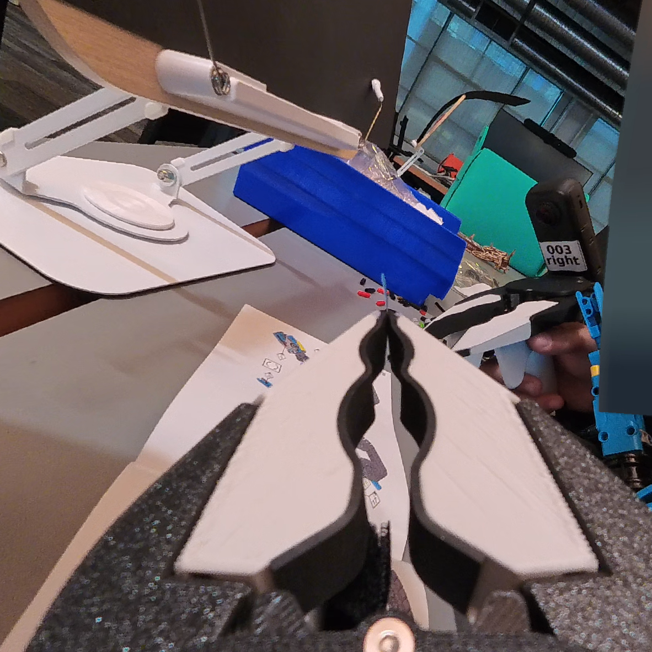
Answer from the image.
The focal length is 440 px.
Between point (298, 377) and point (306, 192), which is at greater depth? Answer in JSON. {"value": "point (306, 192)"}
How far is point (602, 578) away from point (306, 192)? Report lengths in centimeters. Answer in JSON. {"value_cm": 52.4}
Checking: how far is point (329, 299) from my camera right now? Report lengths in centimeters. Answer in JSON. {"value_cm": 44.4}
